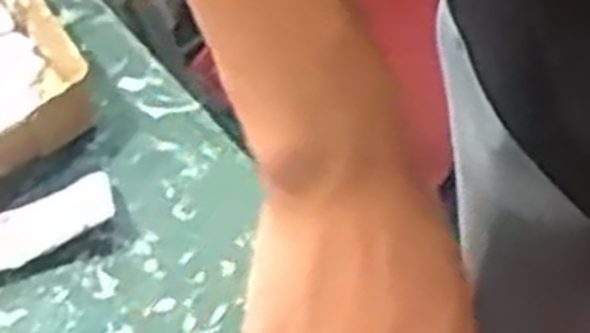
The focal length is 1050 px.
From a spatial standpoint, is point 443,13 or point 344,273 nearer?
point 344,273

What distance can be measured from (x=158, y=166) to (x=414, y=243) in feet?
0.830

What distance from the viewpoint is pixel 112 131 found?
1.955 feet

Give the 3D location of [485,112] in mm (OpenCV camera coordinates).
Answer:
(96, -27, 529)

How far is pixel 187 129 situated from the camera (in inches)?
23.21

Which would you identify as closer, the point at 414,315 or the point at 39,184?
the point at 414,315

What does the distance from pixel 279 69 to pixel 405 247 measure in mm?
72

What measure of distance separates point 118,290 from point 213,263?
4.8 centimetres

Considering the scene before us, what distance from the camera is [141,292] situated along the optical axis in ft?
1.779

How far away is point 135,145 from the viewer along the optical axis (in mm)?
587

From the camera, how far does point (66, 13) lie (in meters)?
0.650

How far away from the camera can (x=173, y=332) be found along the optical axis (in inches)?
20.90

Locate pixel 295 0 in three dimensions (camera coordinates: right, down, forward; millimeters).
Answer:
(0, -53, 341)

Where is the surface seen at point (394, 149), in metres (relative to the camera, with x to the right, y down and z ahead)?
(0.034, -0.006, 0.356)

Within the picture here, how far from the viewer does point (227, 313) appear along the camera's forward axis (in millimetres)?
530

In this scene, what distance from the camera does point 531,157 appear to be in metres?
0.527

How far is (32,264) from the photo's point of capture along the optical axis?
21.90 inches

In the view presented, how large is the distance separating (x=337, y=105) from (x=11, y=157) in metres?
0.280

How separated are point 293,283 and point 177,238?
0.209m

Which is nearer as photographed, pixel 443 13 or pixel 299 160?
pixel 299 160

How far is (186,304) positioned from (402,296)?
8.18 inches
